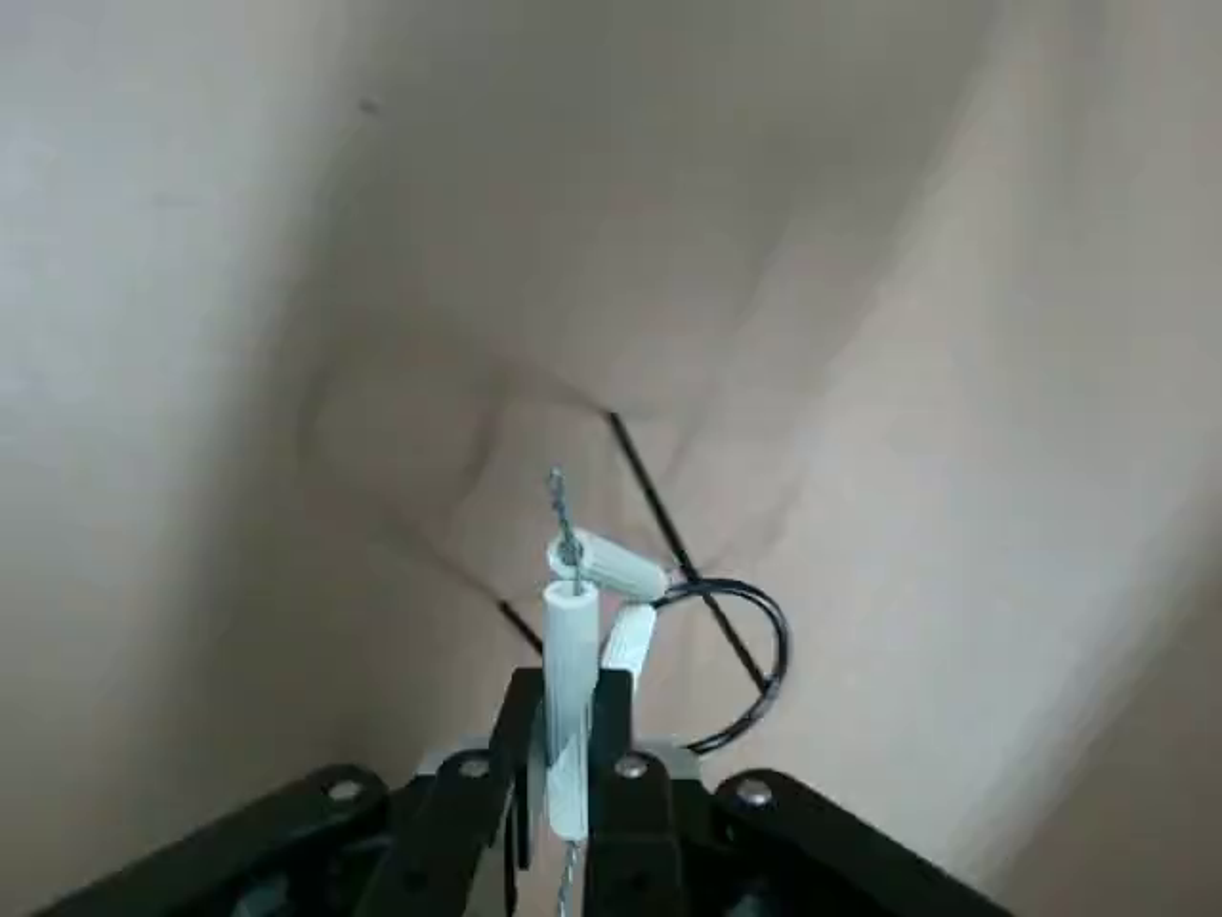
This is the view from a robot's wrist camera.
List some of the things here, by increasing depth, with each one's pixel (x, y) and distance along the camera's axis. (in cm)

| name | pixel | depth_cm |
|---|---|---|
| black cable | [674, 543] | 41.0 |
| black cable | [772, 610] | 44.9 |

